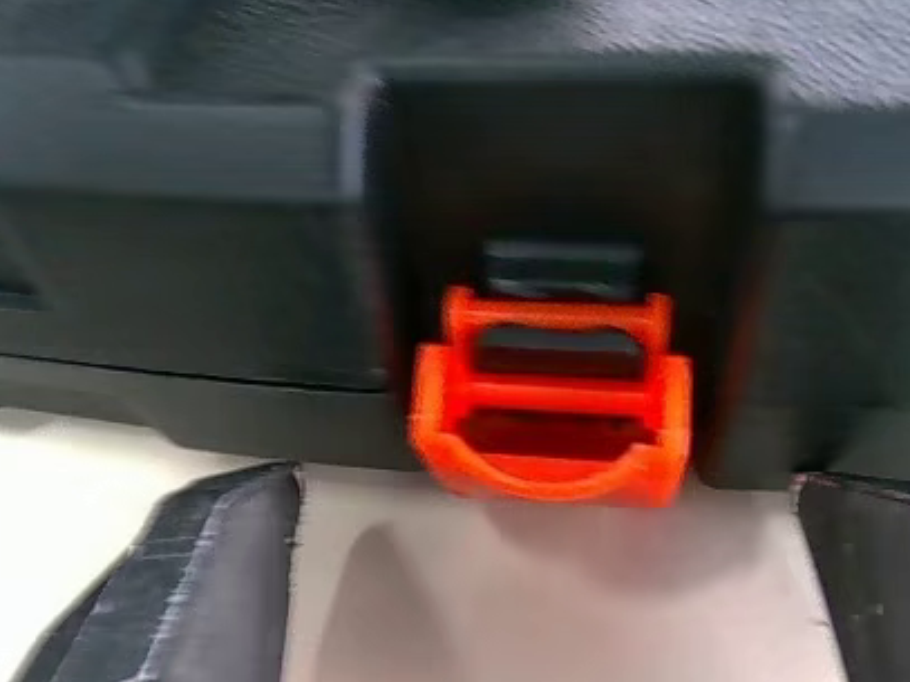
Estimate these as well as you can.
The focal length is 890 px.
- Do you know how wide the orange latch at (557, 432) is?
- 28mm
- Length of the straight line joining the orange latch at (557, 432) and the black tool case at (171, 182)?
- 47mm
